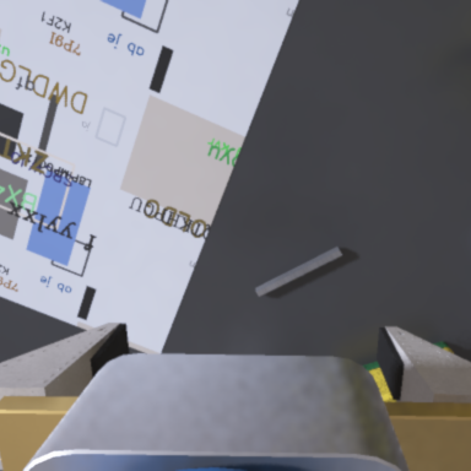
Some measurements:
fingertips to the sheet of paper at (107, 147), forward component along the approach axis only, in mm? Only counting the approach direction, the sheet of paper at (107, 147) is forward of the fingertip plane by 89 mm.
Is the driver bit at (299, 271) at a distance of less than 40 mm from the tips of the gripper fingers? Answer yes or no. No
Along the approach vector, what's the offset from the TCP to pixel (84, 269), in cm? In the gripper's forward direction, the gap from the tips to pixel (84, 269) measures 8.9 cm.
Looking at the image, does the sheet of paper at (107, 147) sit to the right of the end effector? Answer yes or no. No
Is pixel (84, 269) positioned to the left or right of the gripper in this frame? Pixel (84, 269) is positioned to the gripper's left.
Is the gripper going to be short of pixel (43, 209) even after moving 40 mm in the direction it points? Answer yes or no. Yes
